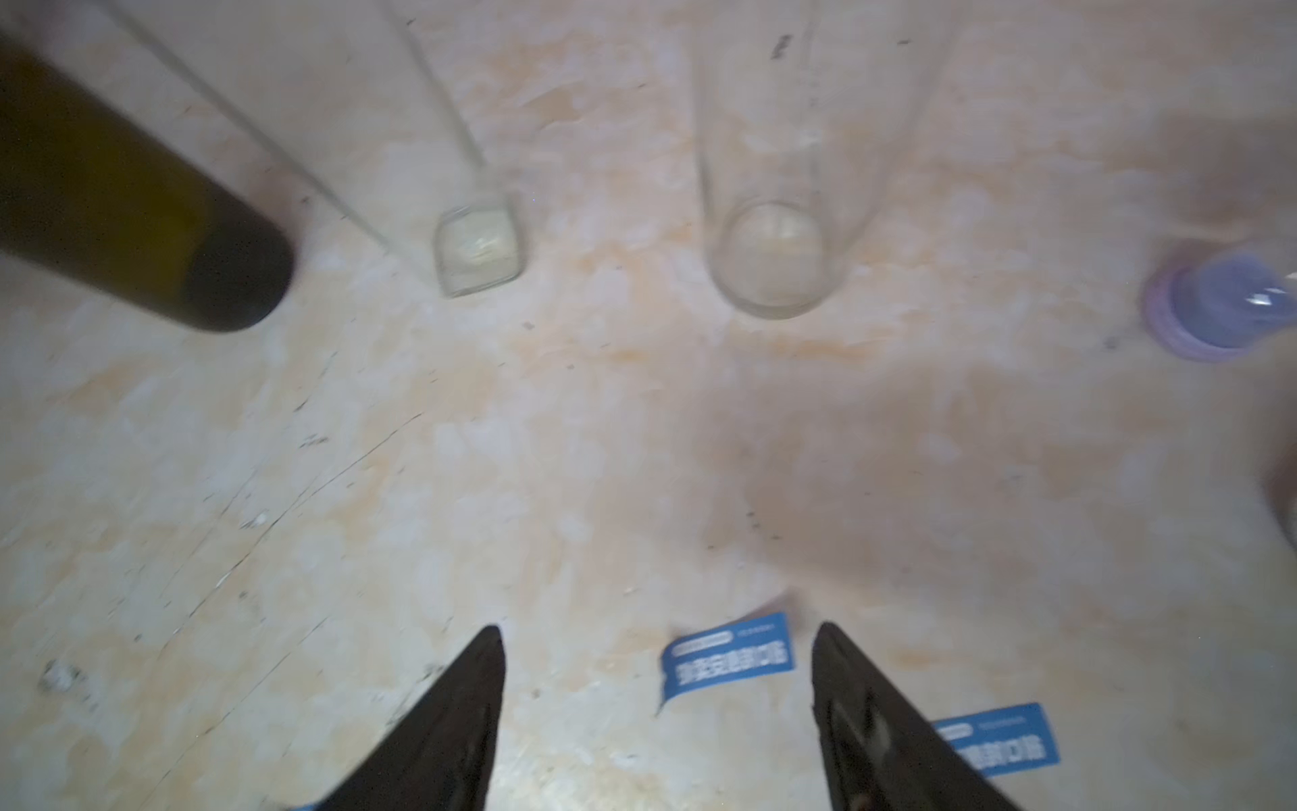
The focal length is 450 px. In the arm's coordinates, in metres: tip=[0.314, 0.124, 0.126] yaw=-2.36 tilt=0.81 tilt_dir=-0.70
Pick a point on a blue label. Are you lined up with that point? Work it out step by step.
Blue label: pixel (727, 657)
Spot straight below the gripper: (681, 611)
Error right in the image ≈ 0.021 m
Error up in the image ≈ -0.018 m
Image right, in the arm's axes = (cos(yaw), sin(yaw)) = (cos(-2.36), sin(-2.36)) = (-0.710, -0.704)
Image up, in the arm's axes = (-sin(yaw), cos(yaw)) = (0.704, -0.710)
Move = error right · image right + error up · image up = 0.021 · (-0.710, -0.704) + (-0.018) · (0.704, -0.710) = (-0.028, -0.002) m
Target = tip + move = (0.314, 0.124) + (-0.028, -0.002) = (0.286, 0.122) m
Distance to move = √((-0.028)² + (-0.002)²) = 0.028 m
Lined up (within 0.02 m)? 0.028 ≥ 0.02, so no
